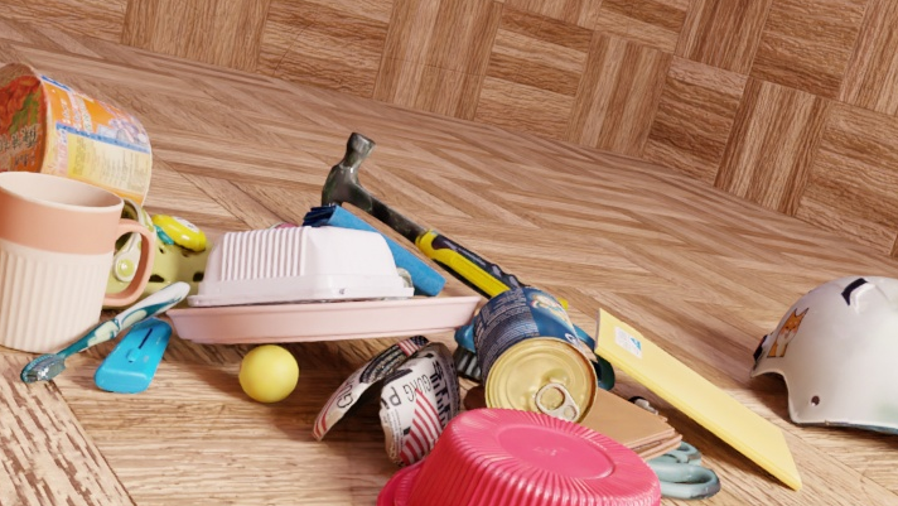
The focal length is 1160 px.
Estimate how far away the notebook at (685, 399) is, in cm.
100.4
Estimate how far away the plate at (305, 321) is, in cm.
86.3
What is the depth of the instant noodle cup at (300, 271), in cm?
95.3
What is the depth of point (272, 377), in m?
0.784
